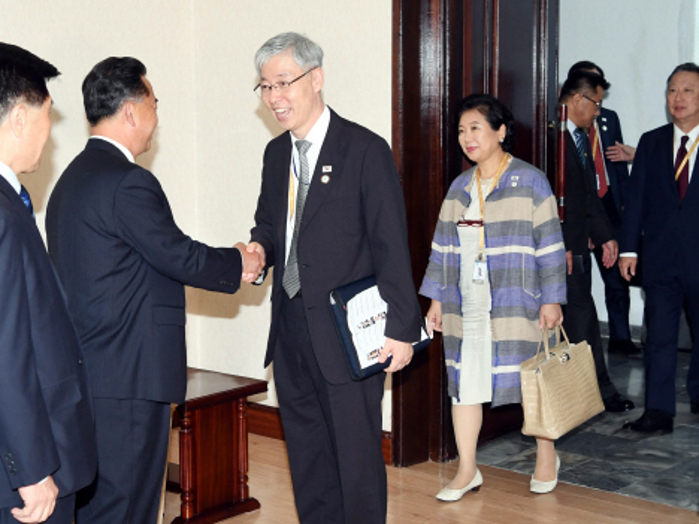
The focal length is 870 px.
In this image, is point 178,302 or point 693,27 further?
point 693,27

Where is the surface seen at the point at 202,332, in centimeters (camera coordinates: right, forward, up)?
(-84, 498, -40)

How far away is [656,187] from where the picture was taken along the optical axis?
4698mm

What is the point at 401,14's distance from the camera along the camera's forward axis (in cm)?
396

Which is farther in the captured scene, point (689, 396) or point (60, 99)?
point (689, 396)

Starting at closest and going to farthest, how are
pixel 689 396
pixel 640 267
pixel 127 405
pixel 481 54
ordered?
pixel 127 405 → pixel 481 54 → pixel 689 396 → pixel 640 267

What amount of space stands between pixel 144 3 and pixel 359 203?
2392mm

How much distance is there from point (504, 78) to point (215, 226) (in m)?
1.76

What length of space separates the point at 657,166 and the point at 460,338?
1.81 m

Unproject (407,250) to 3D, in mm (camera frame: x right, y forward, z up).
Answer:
(177, 2698, 37)

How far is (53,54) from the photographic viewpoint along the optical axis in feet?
13.4

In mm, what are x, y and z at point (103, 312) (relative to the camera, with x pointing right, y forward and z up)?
(-701, 2491, -145)

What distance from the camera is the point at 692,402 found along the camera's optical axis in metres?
5.01

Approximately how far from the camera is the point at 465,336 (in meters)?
3.62

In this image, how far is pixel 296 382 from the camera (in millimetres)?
2819

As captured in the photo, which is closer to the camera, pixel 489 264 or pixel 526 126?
pixel 489 264

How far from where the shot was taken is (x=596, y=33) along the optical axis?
302 inches

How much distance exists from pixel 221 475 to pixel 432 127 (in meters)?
1.84

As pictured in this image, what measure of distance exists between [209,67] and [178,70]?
17cm

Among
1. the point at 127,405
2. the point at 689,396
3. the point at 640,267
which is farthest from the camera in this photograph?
the point at 640,267

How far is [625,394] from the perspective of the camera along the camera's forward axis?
5695 millimetres

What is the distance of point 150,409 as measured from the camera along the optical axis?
8.44 feet

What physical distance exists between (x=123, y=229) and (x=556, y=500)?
2197 millimetres
